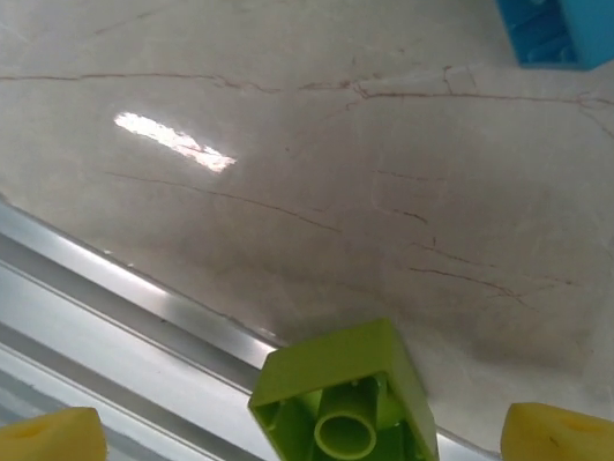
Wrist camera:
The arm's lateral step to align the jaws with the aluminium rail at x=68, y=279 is six centimetres to the left.
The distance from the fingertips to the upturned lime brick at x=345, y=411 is one centimetre.
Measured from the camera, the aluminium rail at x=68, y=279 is twelve centimetres away.
